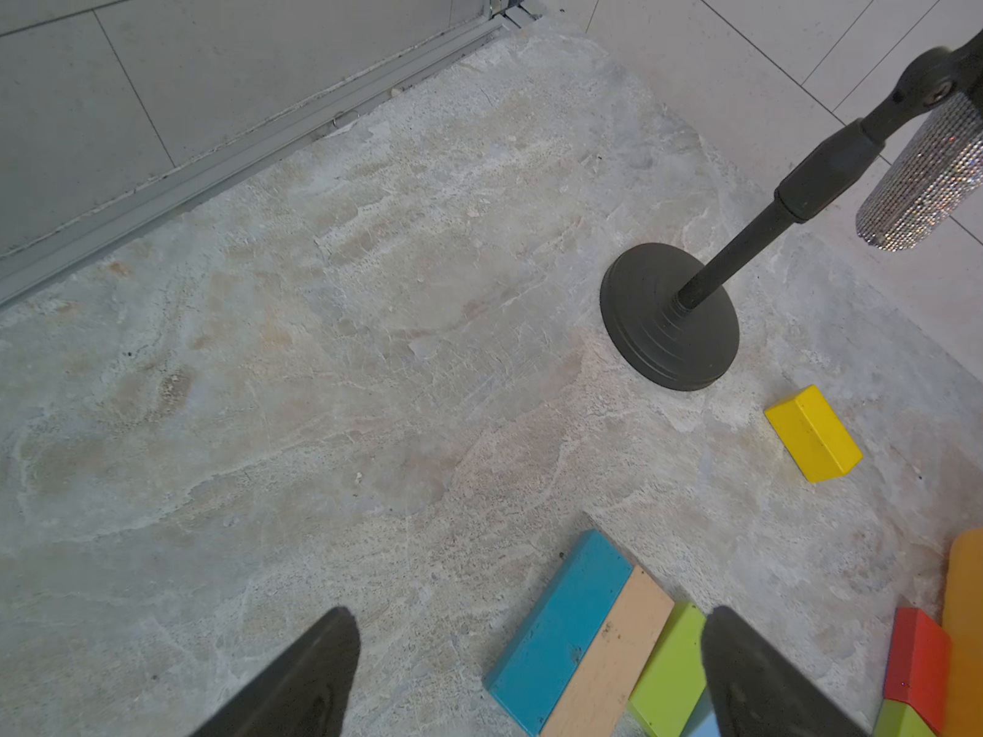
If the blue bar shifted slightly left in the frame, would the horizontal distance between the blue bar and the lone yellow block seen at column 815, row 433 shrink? No
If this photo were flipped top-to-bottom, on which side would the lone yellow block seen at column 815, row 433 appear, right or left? Right
